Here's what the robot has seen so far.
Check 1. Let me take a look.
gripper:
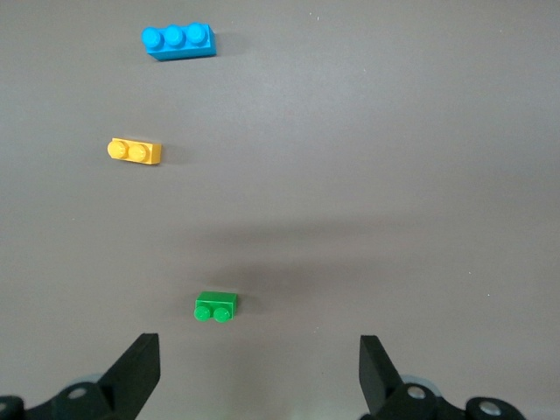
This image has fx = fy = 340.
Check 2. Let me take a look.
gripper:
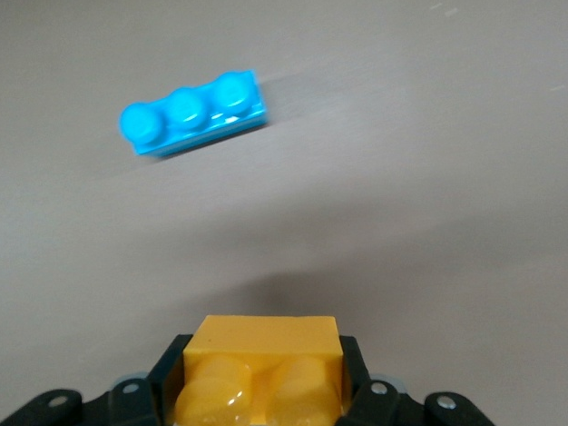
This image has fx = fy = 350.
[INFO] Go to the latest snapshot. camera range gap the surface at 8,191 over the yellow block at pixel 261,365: 0.15 metres
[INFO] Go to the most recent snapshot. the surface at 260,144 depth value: 0.28 metres
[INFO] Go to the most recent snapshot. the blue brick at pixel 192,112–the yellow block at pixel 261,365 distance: 0.16 metres
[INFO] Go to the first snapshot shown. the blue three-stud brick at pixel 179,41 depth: 0.47 metres
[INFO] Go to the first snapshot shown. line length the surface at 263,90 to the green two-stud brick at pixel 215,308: 0.36 metres
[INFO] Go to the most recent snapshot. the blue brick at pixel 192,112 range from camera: 0.23 metres
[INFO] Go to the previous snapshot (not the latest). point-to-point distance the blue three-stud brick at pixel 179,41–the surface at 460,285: 0.59 metres
